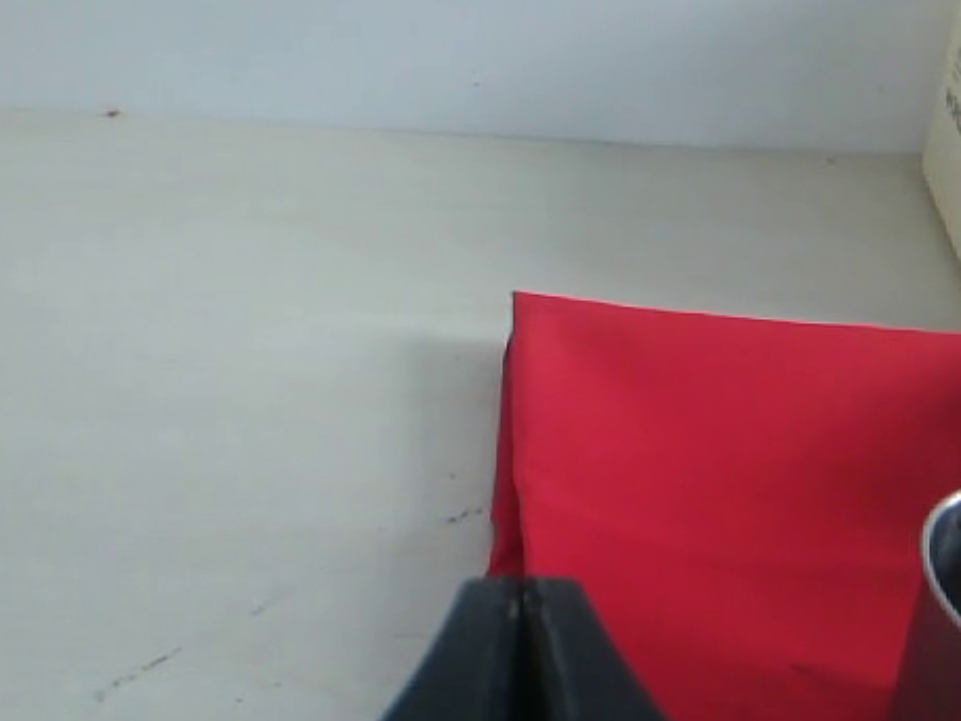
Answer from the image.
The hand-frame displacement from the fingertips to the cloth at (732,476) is 8.0 centimeters right, 9.9 centimeters down and 25.0 centimeters forward.
